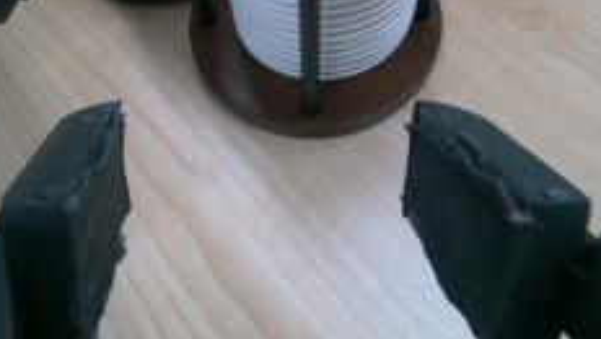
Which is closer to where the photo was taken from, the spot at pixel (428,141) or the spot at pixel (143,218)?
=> The spot at pixel (428,141), by the look of it.
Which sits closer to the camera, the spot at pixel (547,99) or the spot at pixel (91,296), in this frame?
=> It looks like the spot at pixel (91,296) is nearer.
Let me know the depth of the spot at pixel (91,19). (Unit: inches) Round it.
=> About 10 in from the camera.
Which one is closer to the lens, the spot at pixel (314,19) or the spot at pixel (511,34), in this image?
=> It looks like the spot at pixel (314,19) is nearer.
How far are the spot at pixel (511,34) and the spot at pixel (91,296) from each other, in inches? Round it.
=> Just about 9 in.
